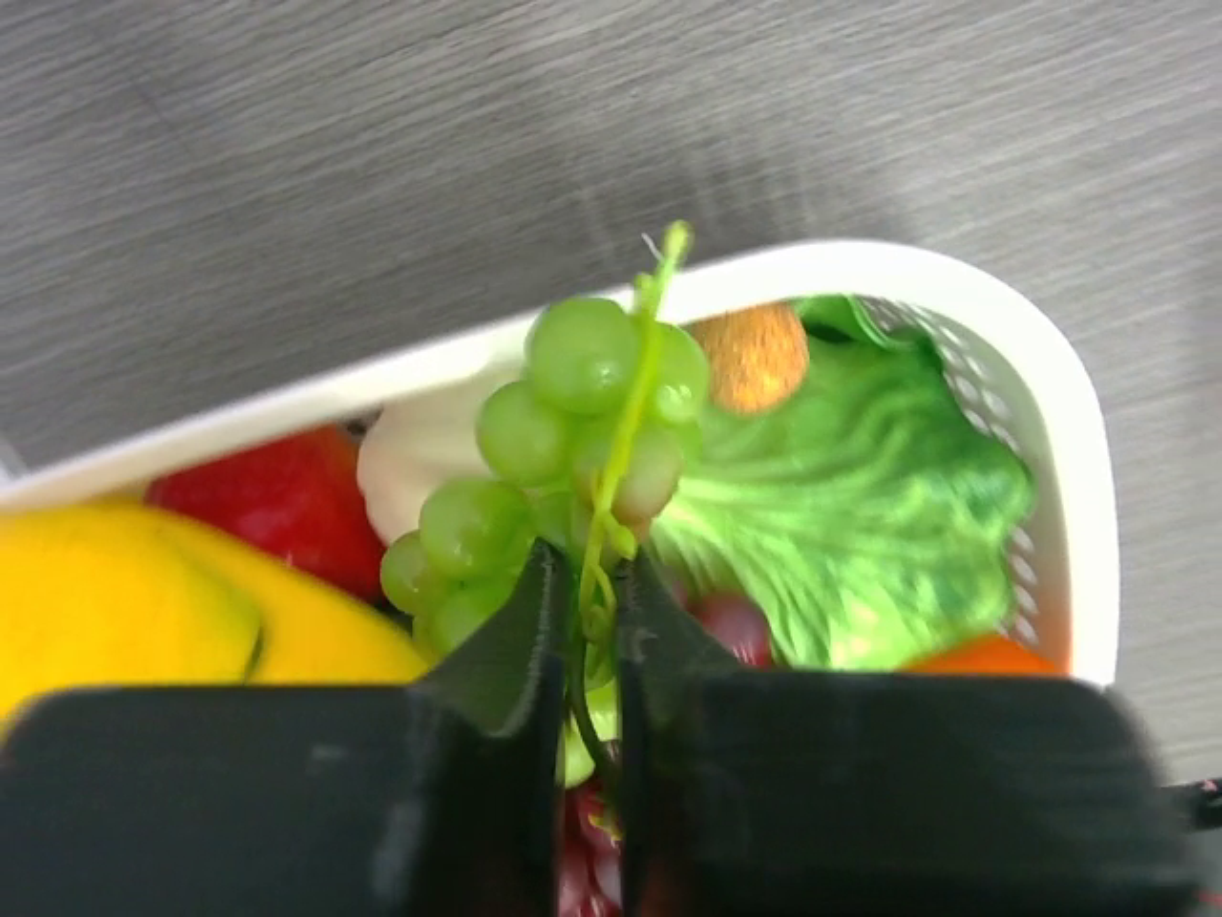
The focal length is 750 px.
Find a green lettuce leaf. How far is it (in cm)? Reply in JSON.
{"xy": [854, 507], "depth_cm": 18.3}
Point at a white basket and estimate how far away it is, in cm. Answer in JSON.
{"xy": [1020, 381], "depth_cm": 17.2}
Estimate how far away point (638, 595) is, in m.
0.112
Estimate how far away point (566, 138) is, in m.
0.224
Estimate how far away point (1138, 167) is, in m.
0.230
